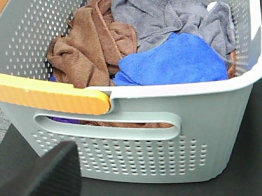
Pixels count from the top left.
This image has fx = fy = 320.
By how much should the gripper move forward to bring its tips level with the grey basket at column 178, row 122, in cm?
It's 12.2 centimeters.
